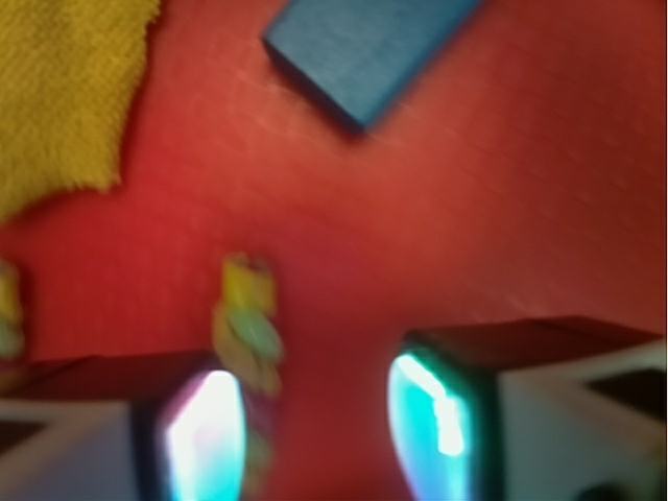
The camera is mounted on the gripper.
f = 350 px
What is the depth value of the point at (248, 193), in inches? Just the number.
4
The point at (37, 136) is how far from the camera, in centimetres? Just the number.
8
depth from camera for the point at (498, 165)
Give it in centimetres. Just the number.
9
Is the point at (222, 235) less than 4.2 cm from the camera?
no
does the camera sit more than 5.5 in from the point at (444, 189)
no
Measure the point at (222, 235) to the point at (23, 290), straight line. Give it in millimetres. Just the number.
68
